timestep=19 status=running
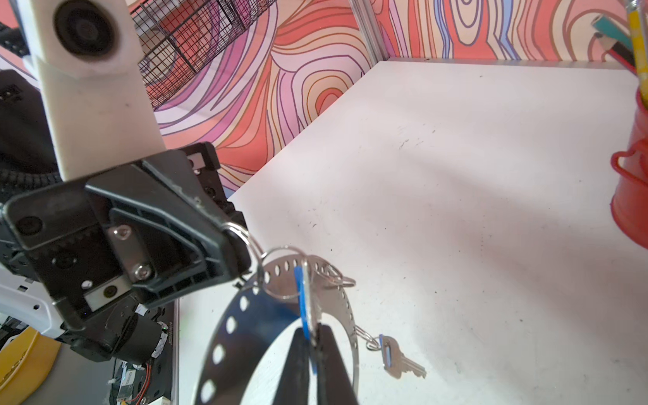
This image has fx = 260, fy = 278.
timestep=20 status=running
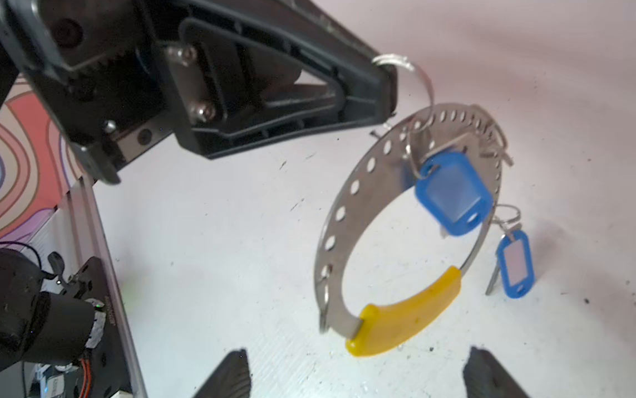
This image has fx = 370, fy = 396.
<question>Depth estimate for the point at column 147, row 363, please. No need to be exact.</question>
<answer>0.40 m</answer>
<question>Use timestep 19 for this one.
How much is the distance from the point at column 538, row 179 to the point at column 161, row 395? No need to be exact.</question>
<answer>0.56 m</answer>
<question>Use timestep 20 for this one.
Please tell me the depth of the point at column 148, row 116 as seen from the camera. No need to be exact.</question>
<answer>0.15 m</answer>
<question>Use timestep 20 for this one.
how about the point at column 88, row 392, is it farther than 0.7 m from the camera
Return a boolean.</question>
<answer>false</answer>
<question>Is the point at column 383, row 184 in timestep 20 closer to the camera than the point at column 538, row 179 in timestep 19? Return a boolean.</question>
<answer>true</answer>
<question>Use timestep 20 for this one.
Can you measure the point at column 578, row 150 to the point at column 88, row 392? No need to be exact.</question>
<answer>0.49 m</answer>
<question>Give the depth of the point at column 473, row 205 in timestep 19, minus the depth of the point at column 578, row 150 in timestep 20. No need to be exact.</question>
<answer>0.08 m</answer>
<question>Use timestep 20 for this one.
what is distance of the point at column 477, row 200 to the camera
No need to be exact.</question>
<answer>0.13 m</answer>
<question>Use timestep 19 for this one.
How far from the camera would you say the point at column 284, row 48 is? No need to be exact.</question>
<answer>0.63 m</answer>
